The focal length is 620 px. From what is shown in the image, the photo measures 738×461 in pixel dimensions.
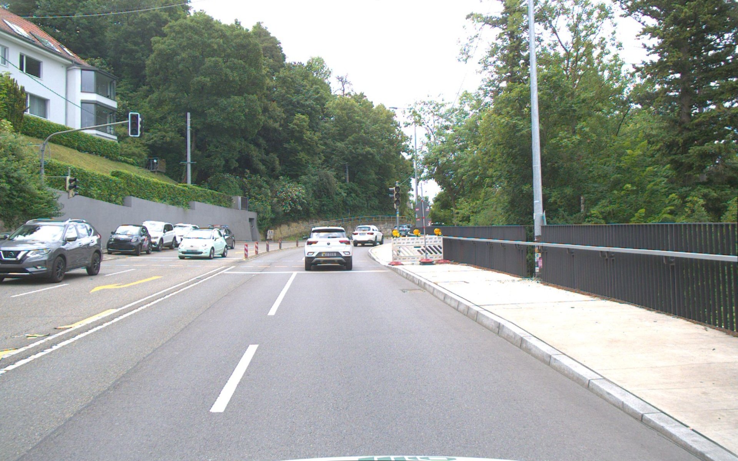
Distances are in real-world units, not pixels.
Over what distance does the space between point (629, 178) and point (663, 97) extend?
25.3 feet

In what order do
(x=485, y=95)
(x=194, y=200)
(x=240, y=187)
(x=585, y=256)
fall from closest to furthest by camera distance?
(x=585, y=256)
(x=485, y=95)
(x=194, y=200)
(x=240, y=187)

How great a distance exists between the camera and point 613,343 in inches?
291

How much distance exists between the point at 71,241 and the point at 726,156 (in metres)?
20.8

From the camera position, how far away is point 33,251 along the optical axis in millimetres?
16692

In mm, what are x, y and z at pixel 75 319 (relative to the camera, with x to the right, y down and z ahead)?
(-5166, 1522, 10710)

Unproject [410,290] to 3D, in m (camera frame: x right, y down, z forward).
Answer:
(0.89, 1.52, 15.54)

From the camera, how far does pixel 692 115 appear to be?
899 inches

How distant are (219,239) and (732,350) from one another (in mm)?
27173

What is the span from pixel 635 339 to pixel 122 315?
8.63 metres

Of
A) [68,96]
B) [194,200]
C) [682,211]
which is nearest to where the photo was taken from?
[682,211]

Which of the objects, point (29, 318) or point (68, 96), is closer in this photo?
point (29, 318)

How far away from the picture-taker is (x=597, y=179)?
80.3 ft

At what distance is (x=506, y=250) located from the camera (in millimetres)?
17970

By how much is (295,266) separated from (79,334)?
16310mm

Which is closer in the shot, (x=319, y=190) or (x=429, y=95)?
(x=429, y=95)

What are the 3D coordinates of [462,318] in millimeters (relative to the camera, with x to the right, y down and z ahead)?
(1492, 1492, 10581)

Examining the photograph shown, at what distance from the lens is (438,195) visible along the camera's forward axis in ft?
152

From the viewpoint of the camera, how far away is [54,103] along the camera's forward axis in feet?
177

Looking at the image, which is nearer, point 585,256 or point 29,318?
point 29,318

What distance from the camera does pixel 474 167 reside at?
39730mm

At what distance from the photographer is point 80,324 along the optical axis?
10175 millimetres

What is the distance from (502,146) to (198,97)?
42.3 metres
